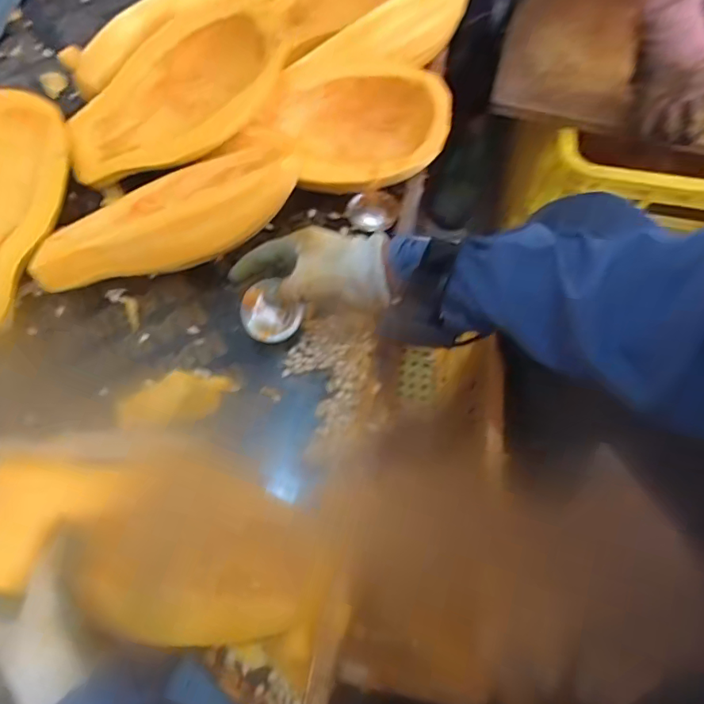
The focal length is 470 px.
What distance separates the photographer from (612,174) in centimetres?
69.1

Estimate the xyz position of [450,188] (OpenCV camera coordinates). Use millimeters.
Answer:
(183, -318, 994)

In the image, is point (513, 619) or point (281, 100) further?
point (513, 619)

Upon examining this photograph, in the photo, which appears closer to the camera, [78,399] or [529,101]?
[78,399]

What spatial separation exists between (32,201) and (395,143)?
0.46 meters

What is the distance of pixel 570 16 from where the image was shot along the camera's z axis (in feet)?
2.73

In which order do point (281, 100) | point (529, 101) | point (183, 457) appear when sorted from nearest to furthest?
point (183, 457) → point (281, 100) → point (529, 101)

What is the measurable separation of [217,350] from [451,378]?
35.7cm

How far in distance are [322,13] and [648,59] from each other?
1.412ft

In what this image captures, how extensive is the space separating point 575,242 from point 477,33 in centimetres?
55.7

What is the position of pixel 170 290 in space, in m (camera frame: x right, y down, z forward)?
(-0.220, -0.073, 0.544)

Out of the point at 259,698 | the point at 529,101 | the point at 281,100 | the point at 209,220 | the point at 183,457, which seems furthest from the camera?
the point at 529,101

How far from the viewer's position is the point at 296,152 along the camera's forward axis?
2.072 feet

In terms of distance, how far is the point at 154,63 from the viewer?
564 mm

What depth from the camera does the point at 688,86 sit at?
643 mm

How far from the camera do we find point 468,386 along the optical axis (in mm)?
712

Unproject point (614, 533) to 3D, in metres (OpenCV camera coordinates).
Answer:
(0.400, 0.288, 0.793)

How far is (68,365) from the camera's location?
1.623 feet

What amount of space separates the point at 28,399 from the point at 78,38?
664 mm

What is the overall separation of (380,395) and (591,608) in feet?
1.71

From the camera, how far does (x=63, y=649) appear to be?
0.24m

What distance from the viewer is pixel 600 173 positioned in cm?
69.5
